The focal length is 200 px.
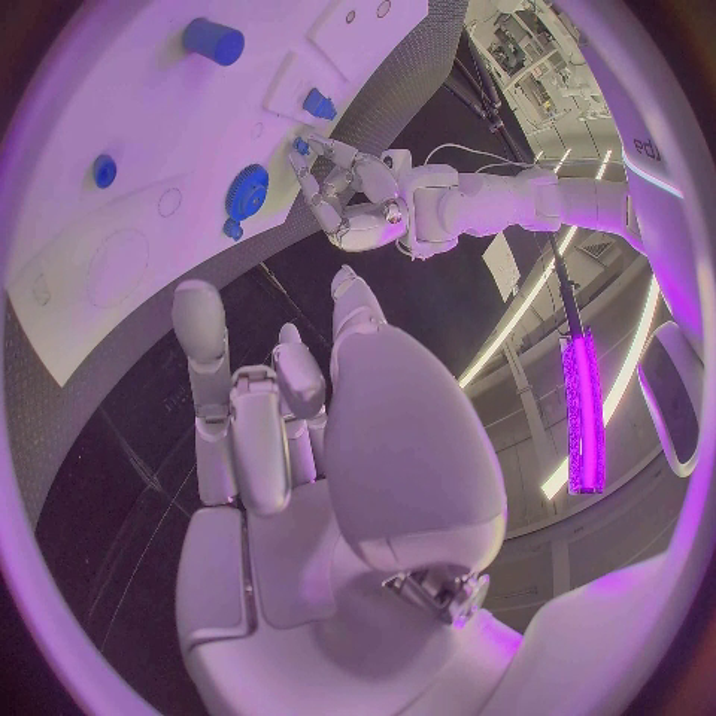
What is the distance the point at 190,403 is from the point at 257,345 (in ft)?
1.095

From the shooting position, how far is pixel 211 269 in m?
0.240

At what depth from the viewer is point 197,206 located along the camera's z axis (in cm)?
14.3

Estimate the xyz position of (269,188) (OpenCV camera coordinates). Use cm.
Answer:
(-11.6, -19.1, 23.3)

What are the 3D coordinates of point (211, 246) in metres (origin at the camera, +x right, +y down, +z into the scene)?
(-0.178, -0.112, 0.205)

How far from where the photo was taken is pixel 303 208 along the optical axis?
0.388m

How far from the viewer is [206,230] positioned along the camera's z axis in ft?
0.584

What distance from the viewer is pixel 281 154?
0.646 feet

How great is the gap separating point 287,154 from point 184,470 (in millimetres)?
757

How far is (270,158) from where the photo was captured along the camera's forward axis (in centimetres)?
18.8

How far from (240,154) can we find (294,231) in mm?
312

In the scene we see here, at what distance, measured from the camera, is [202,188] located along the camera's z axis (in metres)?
0.133

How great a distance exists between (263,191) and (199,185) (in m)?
0.084

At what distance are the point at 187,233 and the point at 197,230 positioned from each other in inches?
0.56

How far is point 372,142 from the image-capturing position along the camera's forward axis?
40.0 cm

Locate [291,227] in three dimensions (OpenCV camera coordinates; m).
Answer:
(-0.136, -0.236, 0.410)

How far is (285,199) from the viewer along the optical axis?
296 mm
